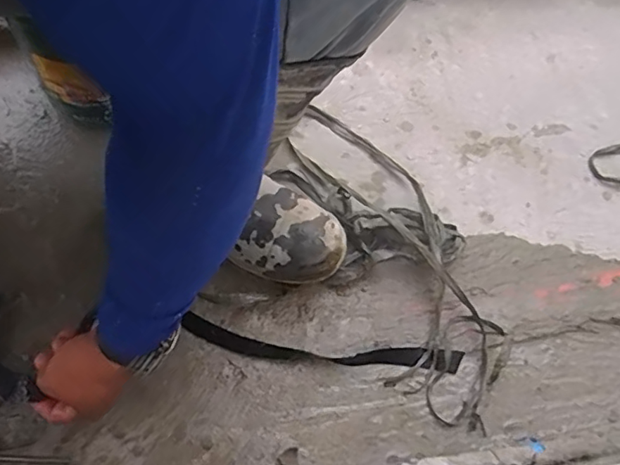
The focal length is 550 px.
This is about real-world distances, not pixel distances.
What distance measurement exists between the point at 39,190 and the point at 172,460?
0.37 meters

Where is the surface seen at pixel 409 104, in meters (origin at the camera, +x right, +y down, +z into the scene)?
(0.141, -0.185, 0.800)

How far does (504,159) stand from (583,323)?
23.9cm

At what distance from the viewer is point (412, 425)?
615 mm

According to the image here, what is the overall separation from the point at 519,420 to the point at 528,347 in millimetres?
83

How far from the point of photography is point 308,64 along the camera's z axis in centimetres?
40.2

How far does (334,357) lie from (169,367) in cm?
18.7

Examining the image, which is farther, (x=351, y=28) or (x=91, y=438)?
(x=91, y=438)

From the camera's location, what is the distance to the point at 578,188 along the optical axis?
771 millimetres

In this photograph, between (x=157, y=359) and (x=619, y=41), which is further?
(x=619, y=41)

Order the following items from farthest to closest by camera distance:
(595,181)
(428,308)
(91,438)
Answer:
(595,181) → (428,308) → (91,438)

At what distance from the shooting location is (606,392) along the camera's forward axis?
654 mm

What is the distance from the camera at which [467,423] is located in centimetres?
62.3

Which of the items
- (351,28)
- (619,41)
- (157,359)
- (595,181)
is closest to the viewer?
(351,28)

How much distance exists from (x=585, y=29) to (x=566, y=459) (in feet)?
2.11

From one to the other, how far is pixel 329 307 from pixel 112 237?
0.33m

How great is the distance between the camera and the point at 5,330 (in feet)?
1.97

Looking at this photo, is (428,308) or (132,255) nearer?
(132,255)

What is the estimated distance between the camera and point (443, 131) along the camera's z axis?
78.9 centimetres

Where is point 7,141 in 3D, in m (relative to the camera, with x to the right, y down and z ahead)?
(-0.409, -0.124, 0.699)

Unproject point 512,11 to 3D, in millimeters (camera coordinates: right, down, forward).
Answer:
(321, -354, 899)

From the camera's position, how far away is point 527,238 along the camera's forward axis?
73.1cm

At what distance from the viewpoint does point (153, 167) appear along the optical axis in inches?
12.48
